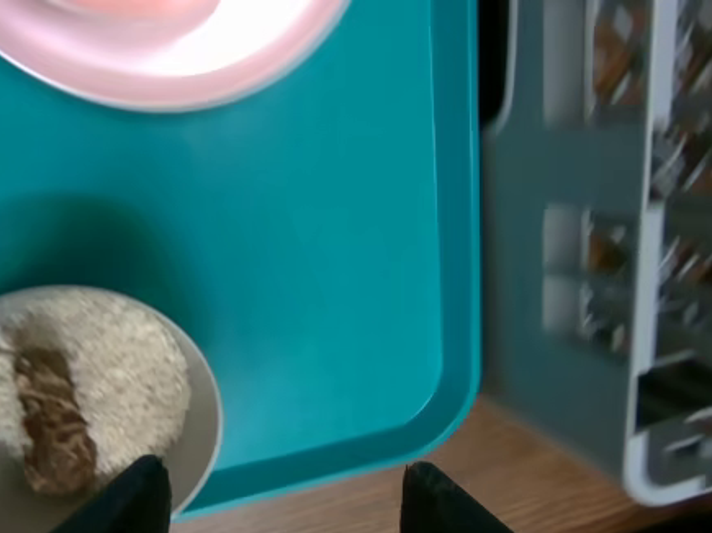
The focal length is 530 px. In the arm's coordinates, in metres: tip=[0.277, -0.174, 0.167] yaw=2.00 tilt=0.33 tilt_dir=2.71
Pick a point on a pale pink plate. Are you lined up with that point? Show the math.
Pale pink plate: at (185, 62)
Spot straight below the gripper: (196, 282)
Offset right in the picture ~ -0.002 m
Offset up in the picture ~ 0.096 m
Picture right, in the arm's axes = (cos(yaw), sin(yaw)) = (cos(2.00), sin(2.00)) = (-0.416, 0.909)
Picture up, in the arm's axes = (-sin(yaw), cos(yaw)) = (-0.909, -0.416)
Move = offset right * picture right + offset up * picture up = -0.002 * (-0.416, 0.909) + 0.096 * (-0.909, -0.416) = (-0.086, -0.042) m
New position = tip + move = (0.277, -0.174) + (-0.086, -0.042) = (0.191, -0.216) m
Distance to move = sqrt((-0.086)**2 + (-0.042)**2) = 0.096 m
Lined up (within 0.02 m)? 0.096 >= 0.02, so no
